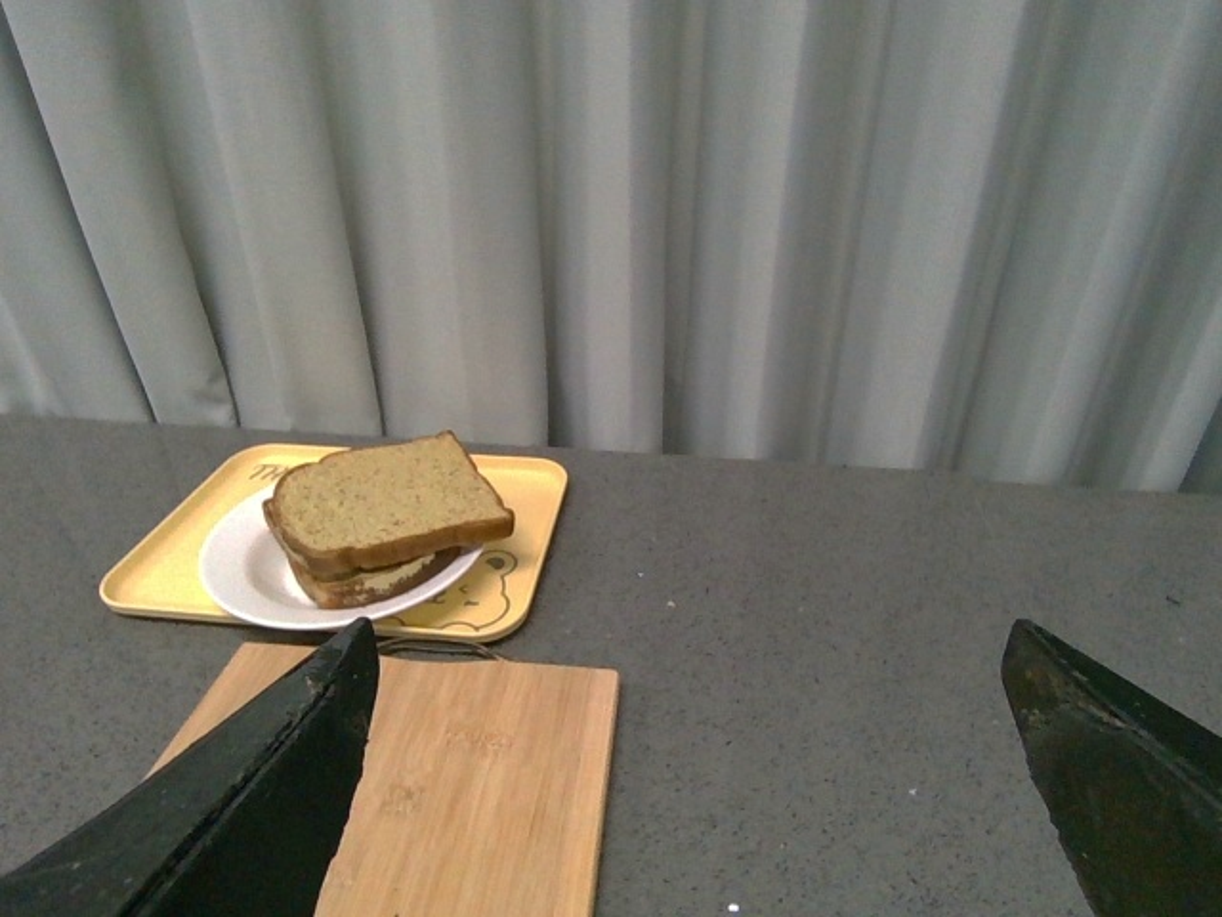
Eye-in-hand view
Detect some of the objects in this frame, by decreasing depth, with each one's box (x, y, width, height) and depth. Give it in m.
gray curtain: [0, 0, 1222, 491]; 0.599 m
yellow tray: [99, 443, 468, 199]; 0.551 m
white plate: [199, 487, 284, 143]; 0.524 m
bread slice: [263, 430, 253, 151]; 0.506 m
bread slice: [288, 548, 172, 61]; 0.492 m
wooden cutting board: [155, 644, 464, 273]; 0.386 m

